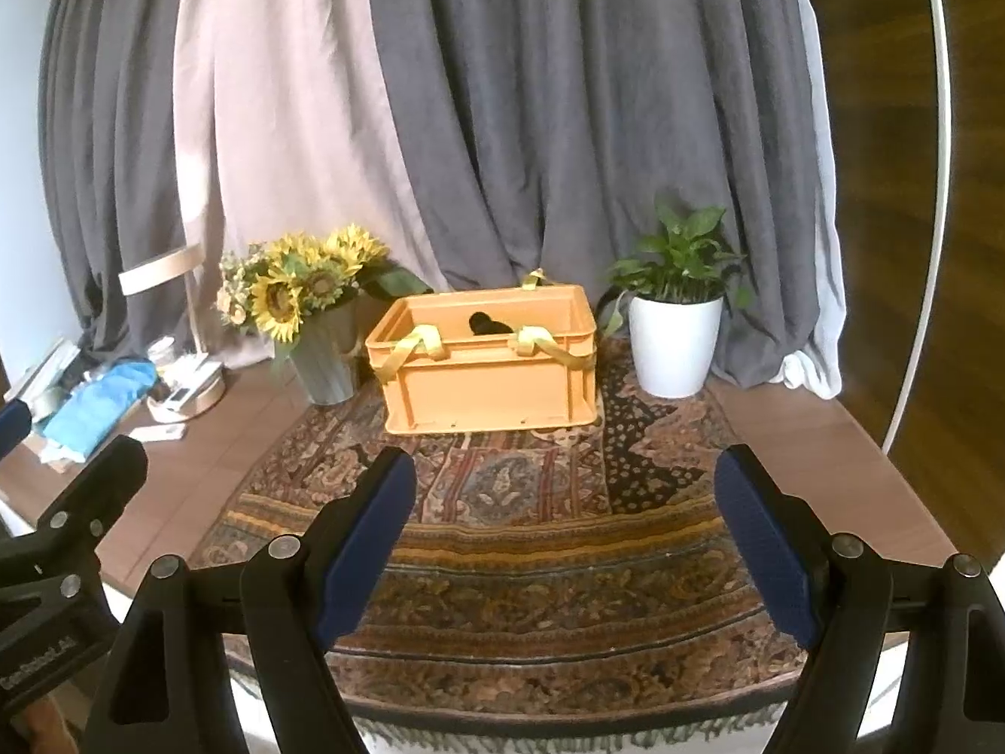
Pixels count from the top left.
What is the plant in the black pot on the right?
The pot is white; it holds a leafy green plant.
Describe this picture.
Gripper fingers reach over a patterned rug toward a crate that stands between a bunch of flowers and a leafy plant, with curtains hanging behind.
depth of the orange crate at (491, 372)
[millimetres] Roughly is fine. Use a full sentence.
The photo places the orange crate at (491, 372) at a depth of 579 mm.
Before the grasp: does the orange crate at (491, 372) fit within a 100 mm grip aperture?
No
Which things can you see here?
A plastic crate with straps, sunflowers in a vase, a potted plant, a lamp, a patterned rug, curtains, a bright blue item among clutter, and gripper fingers.
